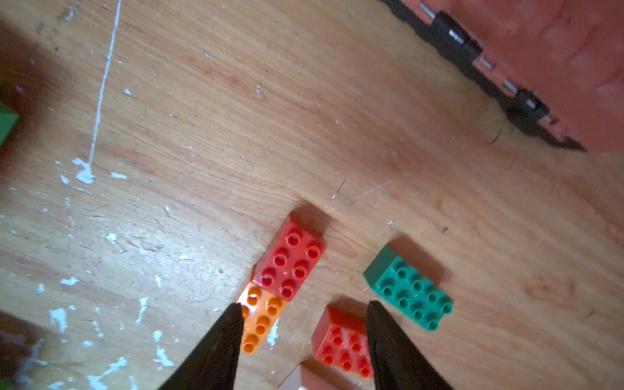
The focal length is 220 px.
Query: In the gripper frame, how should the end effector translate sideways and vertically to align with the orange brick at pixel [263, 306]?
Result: 1.2 inches left, 2.0 inches down
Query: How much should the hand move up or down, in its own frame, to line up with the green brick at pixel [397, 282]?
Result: 1.7 inches down
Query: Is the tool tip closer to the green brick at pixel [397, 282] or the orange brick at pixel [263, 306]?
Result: orange brick
